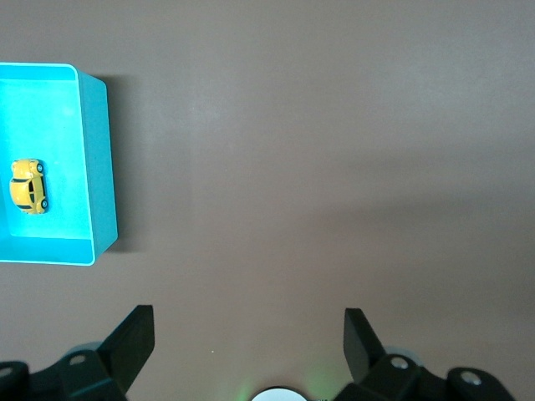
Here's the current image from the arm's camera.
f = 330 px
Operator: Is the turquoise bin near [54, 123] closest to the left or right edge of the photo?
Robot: Left
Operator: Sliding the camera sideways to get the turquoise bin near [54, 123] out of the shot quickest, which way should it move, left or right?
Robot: Right
